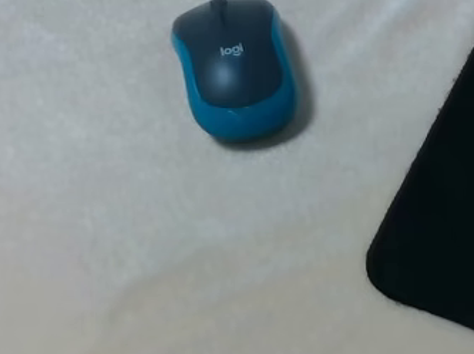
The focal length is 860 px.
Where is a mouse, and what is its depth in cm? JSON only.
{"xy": [228, 41], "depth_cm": 41.8}
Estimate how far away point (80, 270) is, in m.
0.40
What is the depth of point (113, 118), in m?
0.44
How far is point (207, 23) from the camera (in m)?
0.43
